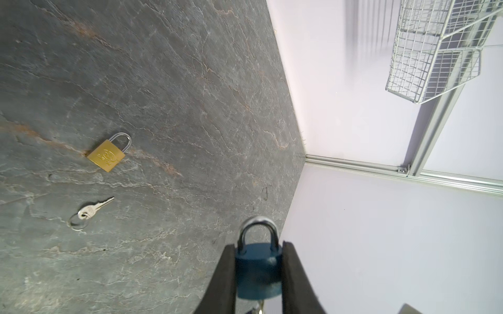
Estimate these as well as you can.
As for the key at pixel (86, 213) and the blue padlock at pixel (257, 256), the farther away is the key.
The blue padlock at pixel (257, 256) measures 0.8 inches across.
